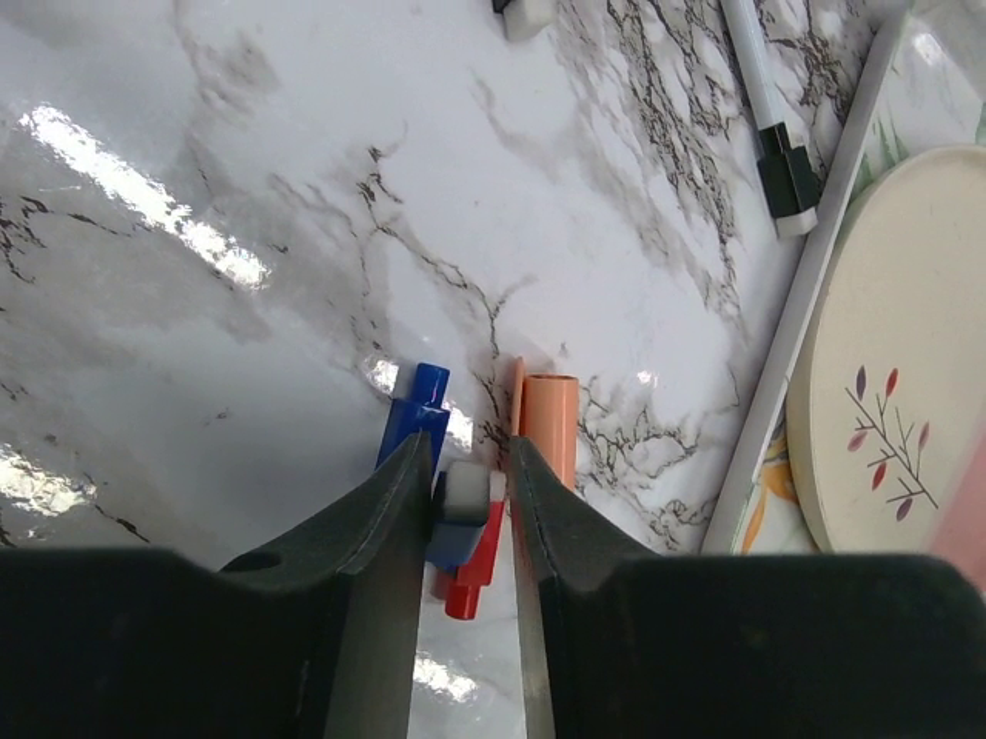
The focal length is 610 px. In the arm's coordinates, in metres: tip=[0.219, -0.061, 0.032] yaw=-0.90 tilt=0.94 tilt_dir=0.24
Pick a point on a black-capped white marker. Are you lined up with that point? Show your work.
Black-capped white marker: pixel (789, 180)
Where the gripper would land if lowered vertically: (469, 452)
Gap right in the picture ~ 0.134 m
Gap up in the picture ~ 0.087 m
Picture right, in the arm's axes = (cos(yaw), sin(yaw)) = (cos(-0.90), sin(-0.90)) = (0.622, -0.783)
Picture up, in the arm's axes = (-sin(yaw), cos(yaw)) = (0.783, 0.622)
Move = gap right * picture right + gap up * picture up = 0.134 * (0.622, -0.783) + 0.087 * (0.783, 0.622) = (0.151, -0.051) m
New position = tip + move = (0.219, -0.061) + (0.151, -0.051) = (0.370, -0.112) m
Distance to move = sqrt(0.151**2 + (-0.051)**2) = 0.159 m
Lined up (within 0.02 m)? 0.159 >= 0.02, so no
